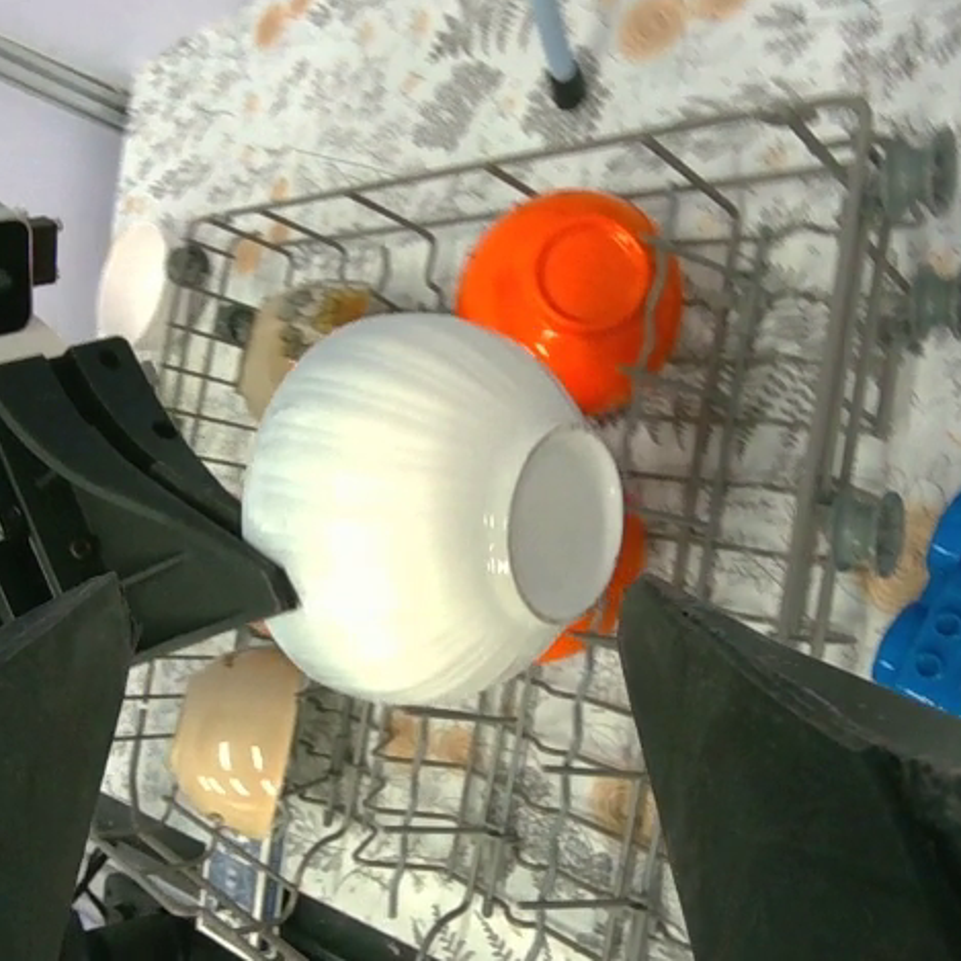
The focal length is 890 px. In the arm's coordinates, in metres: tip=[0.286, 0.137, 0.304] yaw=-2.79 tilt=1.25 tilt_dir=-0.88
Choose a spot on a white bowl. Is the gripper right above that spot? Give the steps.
White bowl: pixel (423, 500)
Where the gripper would land: (880, 637)
Offset right in the image ≈ -0.036 m
Offset up in the image ≈ 0.028 m
Image right, in the arm's axes = (cos(yaw), sin(yaw)) = (cos(-2.79), sin(-2.79)) = (-0.939, -0.344)
Image up, in the arm's axes = (-sin(yaw), cos(yaw)) = (0.344, -0.939)
Move = offset right × image right + offset up × image up = -0.036 × (-0.939, -0.344) + 0.028 × (0.344, -0.939) = (0.043, -0.014) m
Goal = tip + move = (0.286, 0.137) + (0.043, -0.014) = (0.329, 0.123) m
Length of the move = √(0.043² + (-0.014)²) = 0.045 m
Lined up (within 0.02 m)? 0.045 ≥ 0.02, so no
